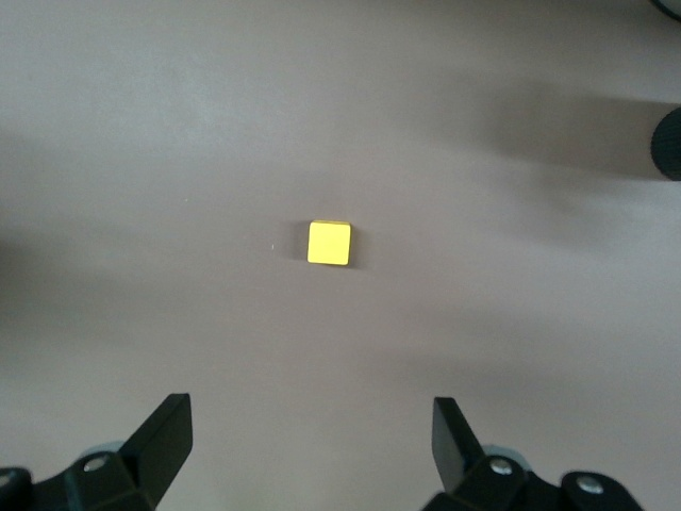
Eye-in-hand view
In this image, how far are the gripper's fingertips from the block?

34.6 cm

